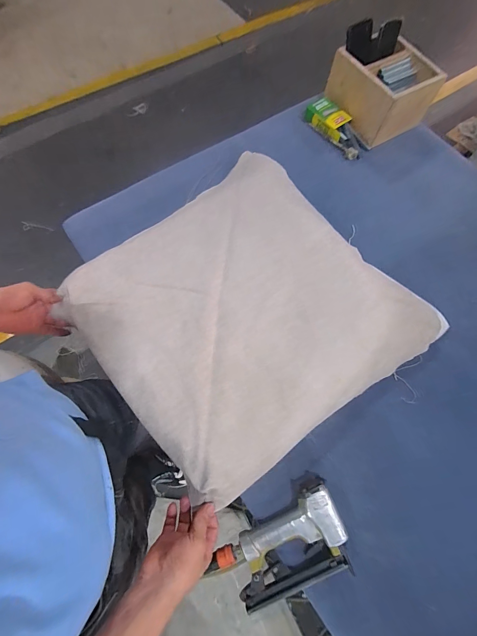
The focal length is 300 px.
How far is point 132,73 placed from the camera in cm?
208.8

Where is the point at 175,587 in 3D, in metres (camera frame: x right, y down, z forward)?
(-0.081, 0.347, 0.382)

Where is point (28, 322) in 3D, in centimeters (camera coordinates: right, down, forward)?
(-38.7, 0.8, 54.6)

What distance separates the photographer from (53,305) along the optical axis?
0.583m

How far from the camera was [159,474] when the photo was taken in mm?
1125

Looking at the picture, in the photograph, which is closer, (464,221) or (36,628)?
(36,628)

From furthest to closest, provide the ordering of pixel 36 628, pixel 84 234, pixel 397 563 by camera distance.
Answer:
pixel 84 234
pixel 397 563
pixel 36 628

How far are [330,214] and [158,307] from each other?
476 mm

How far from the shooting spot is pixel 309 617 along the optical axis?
105.0 cm

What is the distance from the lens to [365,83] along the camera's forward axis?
0.767 meters

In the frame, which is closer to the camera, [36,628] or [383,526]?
[36,628]

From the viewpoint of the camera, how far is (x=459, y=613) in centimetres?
46.7

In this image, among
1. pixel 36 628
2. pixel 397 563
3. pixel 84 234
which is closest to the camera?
pixel 36 628

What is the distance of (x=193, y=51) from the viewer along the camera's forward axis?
2112 mm

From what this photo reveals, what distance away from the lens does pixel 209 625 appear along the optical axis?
40.63 inches

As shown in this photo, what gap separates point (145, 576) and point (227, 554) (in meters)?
0.143

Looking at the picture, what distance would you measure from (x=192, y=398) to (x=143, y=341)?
0.437 feet

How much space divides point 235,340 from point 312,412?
0.590 ft

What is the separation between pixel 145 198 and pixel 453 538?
92.9 cm

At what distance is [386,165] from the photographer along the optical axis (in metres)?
0.792

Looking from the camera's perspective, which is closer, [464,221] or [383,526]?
[383,526]

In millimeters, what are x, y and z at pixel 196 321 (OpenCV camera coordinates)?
(-76, 6, 543)

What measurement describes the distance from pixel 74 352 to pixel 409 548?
136.1 centimetres
